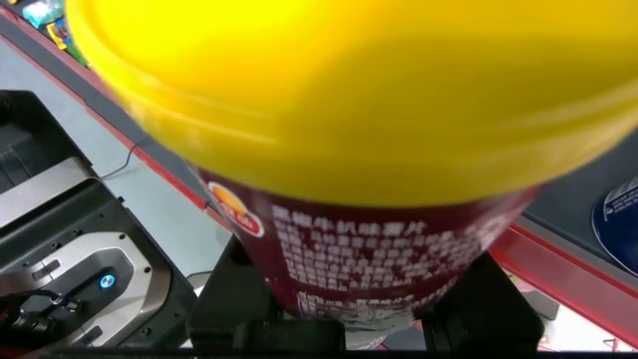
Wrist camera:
<question>Where in the image do you see a red strip, and how far from the camera (in cm)?</question>
<answer>x=558, y=264, 21 centimeters</answer>
<question>For this image, determine the depth of the spot at pixel x=45, y=328. Round it. Tell me briefly.</question>
<answer>Approximately 34 centimeters.</answer>
